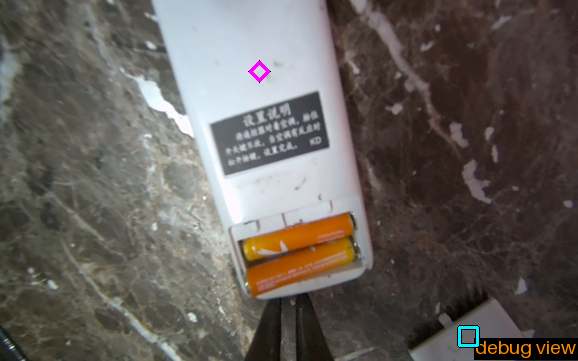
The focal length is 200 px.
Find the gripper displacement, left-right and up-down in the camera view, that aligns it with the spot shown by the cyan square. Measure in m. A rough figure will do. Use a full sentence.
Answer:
The gripper is lined up with the spot shown by the cyan square once it moves 0.09 meters to the right and 0.02 meters down.
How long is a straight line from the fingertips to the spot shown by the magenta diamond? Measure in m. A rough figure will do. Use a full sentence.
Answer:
The distance separating the spot shown by the magenta diamond from the fingertips is 0.09 meters.
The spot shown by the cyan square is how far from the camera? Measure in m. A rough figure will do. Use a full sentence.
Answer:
The spot shown by the cyan square lies at roughly 0.10 meters from the camera.
